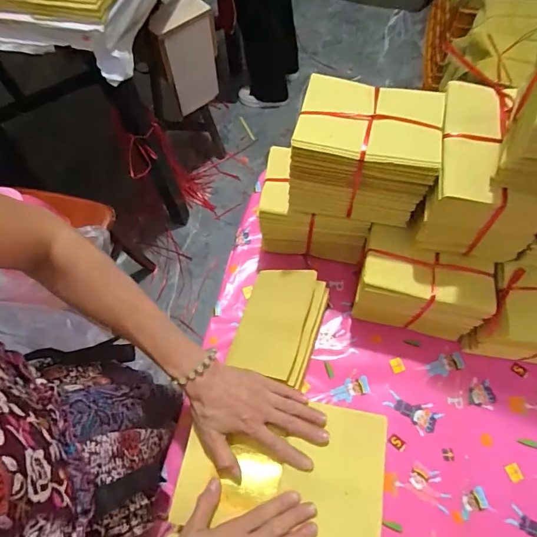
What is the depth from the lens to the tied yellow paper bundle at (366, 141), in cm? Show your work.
Opposite edges: (291, 140), (441, 163)
True span parallel to the image plane ≈ 19.8 cm
Span in pixels = √((441 - 291)² + (163 - 140)²) = 152 px
Focal length ≈ 390 px
Distance = focal length · true span / span in pixels = 390 · 19.8 / 152 = 50.8 cm
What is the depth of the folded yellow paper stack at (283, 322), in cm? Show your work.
Opposite edges: (309, 269), (269, 378)
True span parallel to the image plane ≈ 17.4 cm
Span in pixels = √((309 - 269)² + (378 - 269)²) = 116 px
Distance = focal length · true span / span in pixels = 390 · 17.4 / 116 = 58.5 cm
